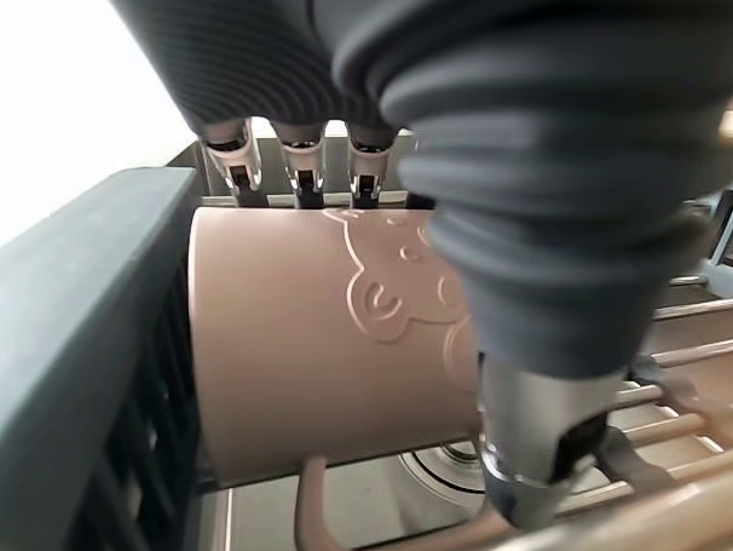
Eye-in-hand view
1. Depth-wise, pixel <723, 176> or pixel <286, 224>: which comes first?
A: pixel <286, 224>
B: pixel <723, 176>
B
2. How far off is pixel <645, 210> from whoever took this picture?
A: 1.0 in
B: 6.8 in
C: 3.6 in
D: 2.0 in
D
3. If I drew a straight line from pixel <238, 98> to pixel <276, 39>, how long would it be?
0.8 in
